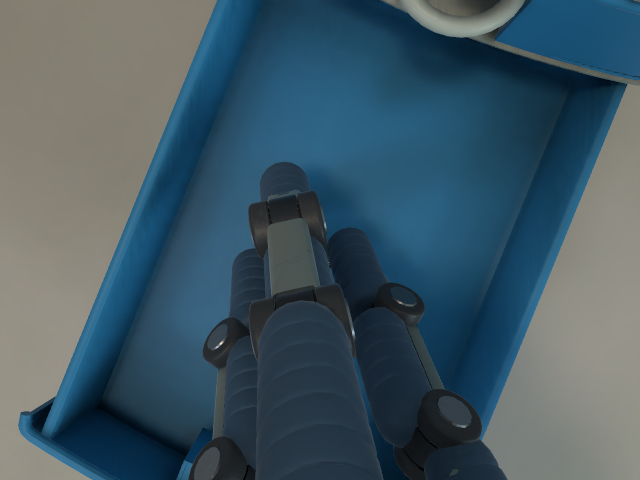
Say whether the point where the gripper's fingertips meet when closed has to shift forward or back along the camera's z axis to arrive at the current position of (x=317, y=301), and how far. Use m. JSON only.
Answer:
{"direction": "back", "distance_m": 0.078}

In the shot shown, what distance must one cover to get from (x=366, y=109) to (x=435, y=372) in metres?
0.127

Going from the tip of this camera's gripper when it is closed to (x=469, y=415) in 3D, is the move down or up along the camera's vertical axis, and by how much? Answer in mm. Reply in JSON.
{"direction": "down", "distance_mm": 36}

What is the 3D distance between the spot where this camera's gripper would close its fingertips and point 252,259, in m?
0.017

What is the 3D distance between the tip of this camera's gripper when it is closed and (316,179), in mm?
60

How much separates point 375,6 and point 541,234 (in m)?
0.117

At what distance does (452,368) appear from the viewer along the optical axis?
0.228 meters

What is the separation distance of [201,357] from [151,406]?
3.0cm

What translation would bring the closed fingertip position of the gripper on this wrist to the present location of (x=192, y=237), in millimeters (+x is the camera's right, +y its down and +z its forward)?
(-47, -5, 51)

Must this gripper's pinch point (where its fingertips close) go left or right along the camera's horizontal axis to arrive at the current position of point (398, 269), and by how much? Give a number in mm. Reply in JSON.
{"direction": "right", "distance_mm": 40}

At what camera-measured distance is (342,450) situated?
0.063 m

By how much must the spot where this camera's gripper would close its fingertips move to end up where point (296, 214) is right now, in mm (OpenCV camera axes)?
(1, -10, -44)

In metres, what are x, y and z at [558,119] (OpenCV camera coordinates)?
(0.101, -0.051, 0.227)

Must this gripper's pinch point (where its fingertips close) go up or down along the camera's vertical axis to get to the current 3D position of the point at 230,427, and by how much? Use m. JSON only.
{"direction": "down", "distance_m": 0.040}

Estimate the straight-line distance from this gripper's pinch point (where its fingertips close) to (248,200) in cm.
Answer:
6.0

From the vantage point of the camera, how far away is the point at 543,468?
33.4 centimetres

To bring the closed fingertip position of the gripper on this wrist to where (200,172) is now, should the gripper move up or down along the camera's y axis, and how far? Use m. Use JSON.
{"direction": "up", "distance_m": 0.032}

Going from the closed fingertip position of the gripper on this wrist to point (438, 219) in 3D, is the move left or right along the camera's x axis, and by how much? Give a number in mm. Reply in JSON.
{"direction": "right", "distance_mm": 57}

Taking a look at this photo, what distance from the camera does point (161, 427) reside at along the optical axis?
227 mm

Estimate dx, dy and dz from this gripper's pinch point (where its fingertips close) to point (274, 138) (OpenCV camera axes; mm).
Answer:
(-12, -47, 51)
